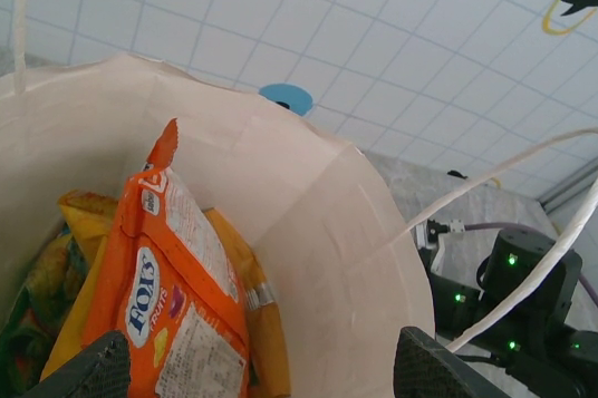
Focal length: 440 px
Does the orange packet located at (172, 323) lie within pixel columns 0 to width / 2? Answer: Yes.
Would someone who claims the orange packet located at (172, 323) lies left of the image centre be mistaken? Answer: No.
